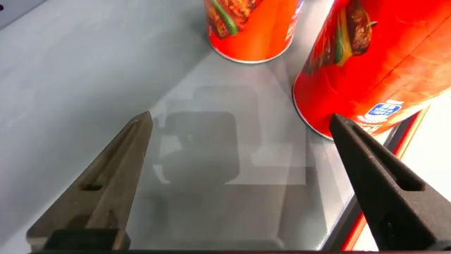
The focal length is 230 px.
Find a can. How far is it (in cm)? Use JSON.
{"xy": [251, 25], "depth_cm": 14.3}
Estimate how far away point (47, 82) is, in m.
0.175
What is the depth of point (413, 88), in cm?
9.4
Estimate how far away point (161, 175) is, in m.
0.140
